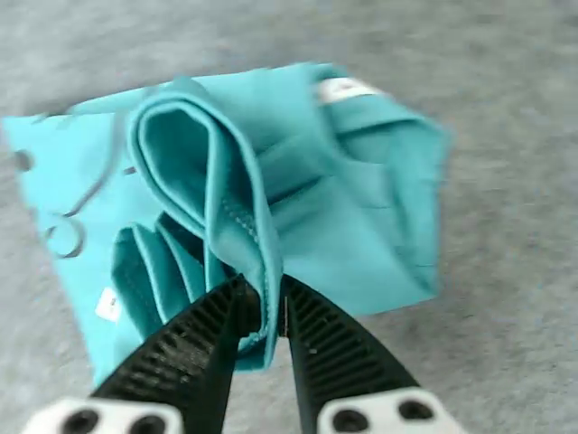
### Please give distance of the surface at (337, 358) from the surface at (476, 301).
About 6.2 inches

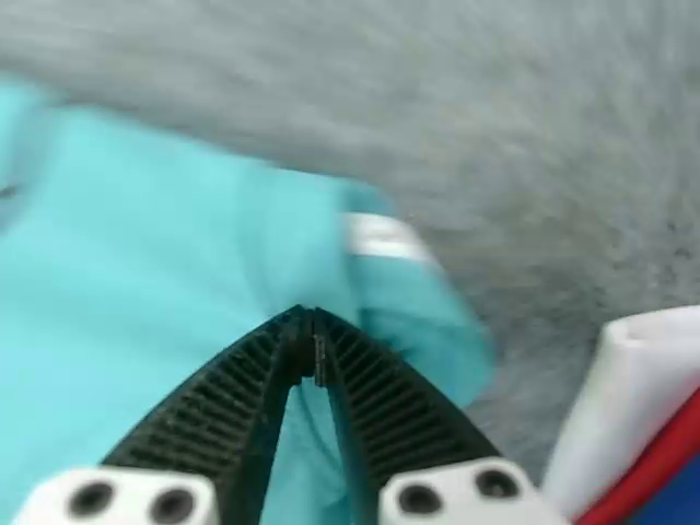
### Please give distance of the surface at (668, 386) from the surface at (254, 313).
About 4.1 inches

